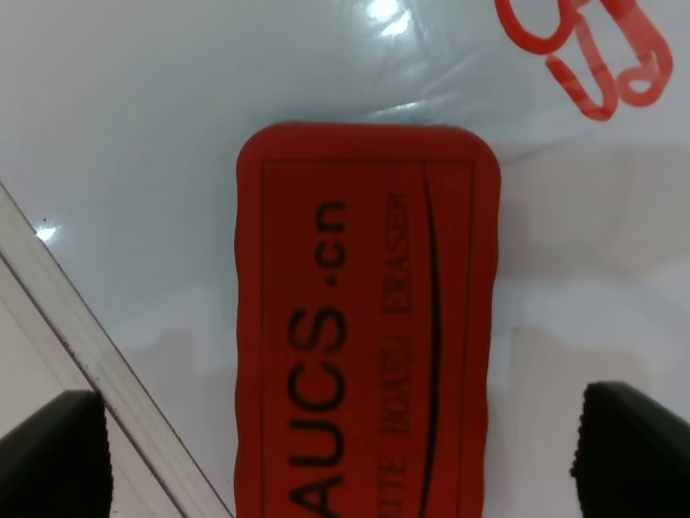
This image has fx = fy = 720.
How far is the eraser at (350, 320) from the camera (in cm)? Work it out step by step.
Physical span ≈ 5.6 cm
Edges: (237, 320), (489, 321)
Apparent span = √((489 - 237)² + (321 - 320)²) = 252 px
Depth = focal length · physical span / apparent span = 720 · 5.6 / 252 = 16.0 cm
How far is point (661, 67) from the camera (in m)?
0.167
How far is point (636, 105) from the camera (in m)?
0.169
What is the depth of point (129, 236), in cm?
18.3
